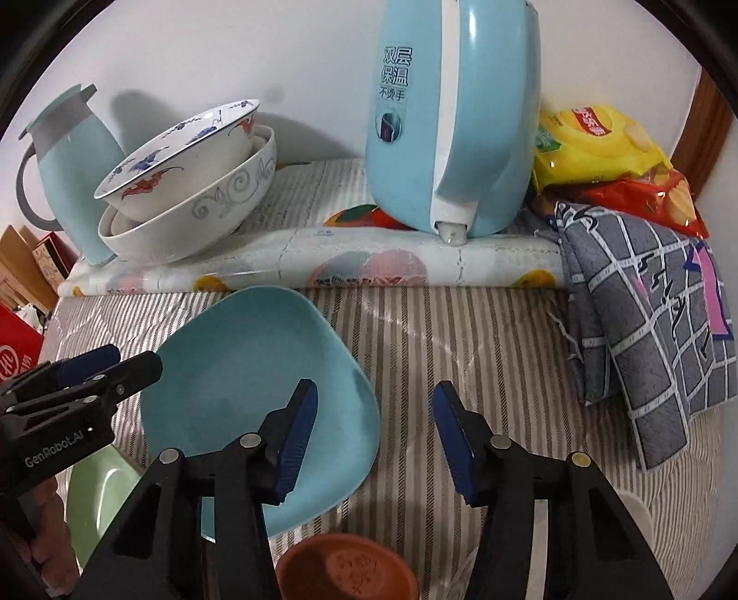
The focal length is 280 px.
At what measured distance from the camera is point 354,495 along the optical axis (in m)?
0.137

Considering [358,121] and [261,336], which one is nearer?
[261,336]

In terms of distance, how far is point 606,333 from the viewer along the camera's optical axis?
133 millimetres

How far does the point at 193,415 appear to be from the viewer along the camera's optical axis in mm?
147

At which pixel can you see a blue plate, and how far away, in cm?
(240, 369), 16.2 cm

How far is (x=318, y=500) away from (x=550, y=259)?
0.212 metres

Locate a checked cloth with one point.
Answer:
(646, 333)

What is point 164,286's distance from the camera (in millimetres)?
198

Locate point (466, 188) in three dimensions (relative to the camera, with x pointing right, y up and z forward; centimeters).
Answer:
(5.0, 6.9, 13.9)

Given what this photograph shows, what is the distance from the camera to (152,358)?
123 mm

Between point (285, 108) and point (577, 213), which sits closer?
point (577, 213)

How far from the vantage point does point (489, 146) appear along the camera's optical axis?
0.099 meters

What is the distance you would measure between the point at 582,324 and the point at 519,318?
49 millimetres

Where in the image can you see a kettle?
(452, 115)

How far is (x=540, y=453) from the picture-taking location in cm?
14.1

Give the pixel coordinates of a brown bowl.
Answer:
[346,573]

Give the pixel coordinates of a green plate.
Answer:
(99, 484)

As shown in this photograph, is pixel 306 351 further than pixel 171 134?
No

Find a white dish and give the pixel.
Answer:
(641,516)

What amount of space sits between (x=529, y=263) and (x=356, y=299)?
126mm

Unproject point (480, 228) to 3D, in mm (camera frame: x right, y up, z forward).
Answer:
(80, 65, 197)

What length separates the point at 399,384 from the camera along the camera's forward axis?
16.8 cm

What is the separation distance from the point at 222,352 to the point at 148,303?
13.0cm
